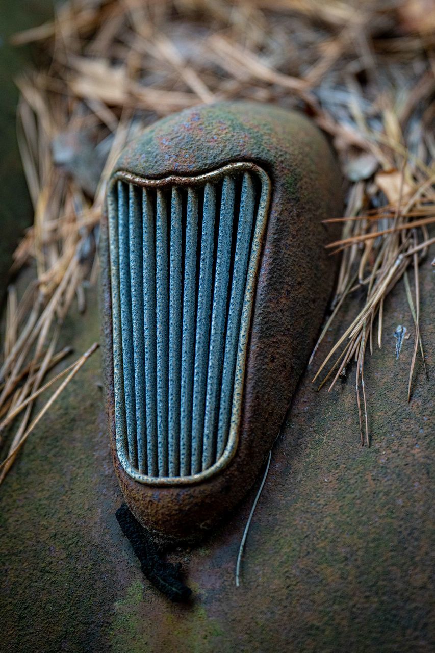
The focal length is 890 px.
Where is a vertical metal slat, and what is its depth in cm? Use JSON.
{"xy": [218, 325], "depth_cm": 31.5}
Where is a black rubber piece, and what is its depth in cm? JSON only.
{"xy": [152, 558], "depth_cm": 30.4}
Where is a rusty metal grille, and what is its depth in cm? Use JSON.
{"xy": [183, 315], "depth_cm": 31.9}
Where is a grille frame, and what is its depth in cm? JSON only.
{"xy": [246, 307], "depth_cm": 31.4}
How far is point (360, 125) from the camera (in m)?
0.415
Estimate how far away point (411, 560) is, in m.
0.284
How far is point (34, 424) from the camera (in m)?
0.347
